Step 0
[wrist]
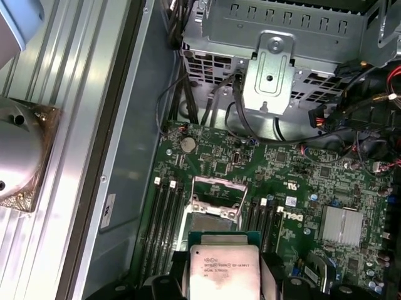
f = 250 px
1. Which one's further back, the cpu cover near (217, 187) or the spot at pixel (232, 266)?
the cpu cover near (217, 187)
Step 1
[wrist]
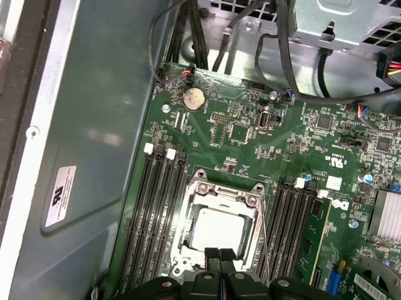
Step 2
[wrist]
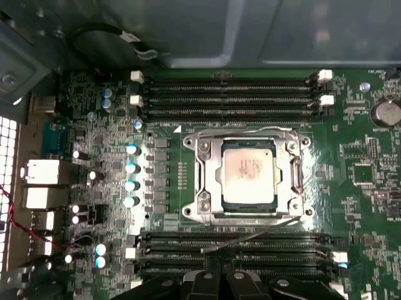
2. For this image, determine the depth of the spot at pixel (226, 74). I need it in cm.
21 cm
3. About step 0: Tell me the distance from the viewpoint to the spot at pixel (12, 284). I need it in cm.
35 cm
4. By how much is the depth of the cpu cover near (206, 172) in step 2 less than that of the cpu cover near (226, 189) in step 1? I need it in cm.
3 cm
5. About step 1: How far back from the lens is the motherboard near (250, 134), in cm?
23 cm
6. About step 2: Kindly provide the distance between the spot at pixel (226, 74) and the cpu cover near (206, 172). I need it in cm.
8 cm
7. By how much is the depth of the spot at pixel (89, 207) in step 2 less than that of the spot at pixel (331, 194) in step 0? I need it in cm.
13 cm
